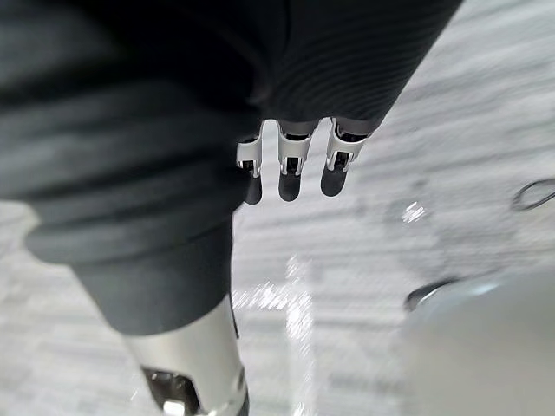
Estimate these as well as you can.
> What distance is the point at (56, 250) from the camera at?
Around 50 mm
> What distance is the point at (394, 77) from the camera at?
Around 77 mm
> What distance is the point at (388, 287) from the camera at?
Around 518 mm
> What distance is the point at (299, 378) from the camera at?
Around 549 mm
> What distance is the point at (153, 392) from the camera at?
Around 68 mm
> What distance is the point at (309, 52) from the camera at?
Around 62 mm
